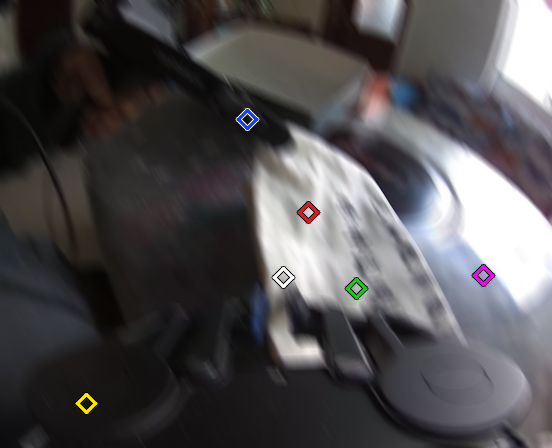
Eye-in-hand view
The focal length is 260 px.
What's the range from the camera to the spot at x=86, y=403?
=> 34 mm
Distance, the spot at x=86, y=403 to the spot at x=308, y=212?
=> 173 mm
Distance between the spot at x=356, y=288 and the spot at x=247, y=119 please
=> 129 mm
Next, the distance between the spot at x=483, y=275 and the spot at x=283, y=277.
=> 235 mm
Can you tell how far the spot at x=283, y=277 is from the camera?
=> 152 mm
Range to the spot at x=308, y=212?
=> 187 mm
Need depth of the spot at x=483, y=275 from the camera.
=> 215 mm
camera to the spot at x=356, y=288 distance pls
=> 159 mm
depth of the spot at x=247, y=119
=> 153 mm
